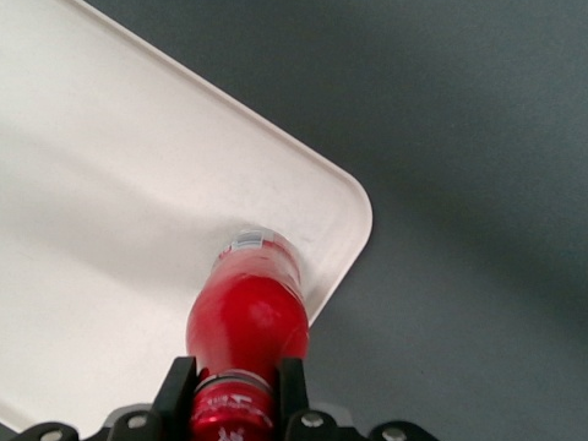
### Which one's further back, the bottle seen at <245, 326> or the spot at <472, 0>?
It would be the spot at <472, 0>.

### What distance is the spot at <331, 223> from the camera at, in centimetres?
Close to 31.8 centimetres.

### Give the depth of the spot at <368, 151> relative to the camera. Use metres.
Estimated at 0.317 metres.

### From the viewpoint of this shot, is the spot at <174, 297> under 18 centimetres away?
Nope.

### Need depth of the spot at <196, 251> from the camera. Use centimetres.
Roughly 31.2 centimetres.

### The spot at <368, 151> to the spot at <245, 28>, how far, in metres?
They're about 0.113 metres apart.

